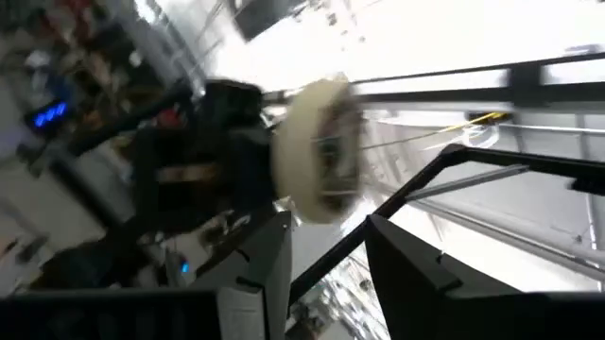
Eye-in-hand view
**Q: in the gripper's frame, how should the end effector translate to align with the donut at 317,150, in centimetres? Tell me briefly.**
Jog 0.4 cm to the left and 1.5 cm up.

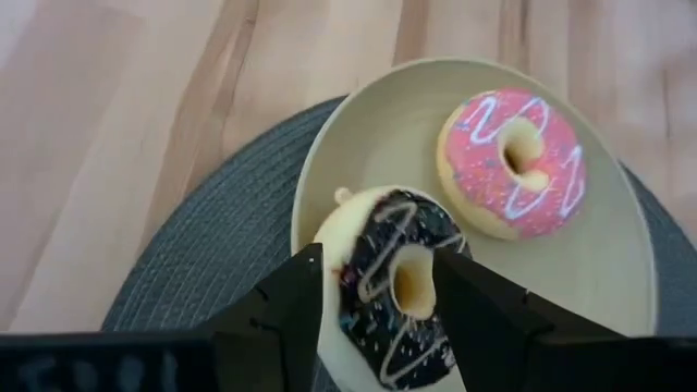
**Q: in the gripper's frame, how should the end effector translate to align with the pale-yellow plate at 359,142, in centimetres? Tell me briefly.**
Jog 0.6 cm to the left and 2.3 cm up.

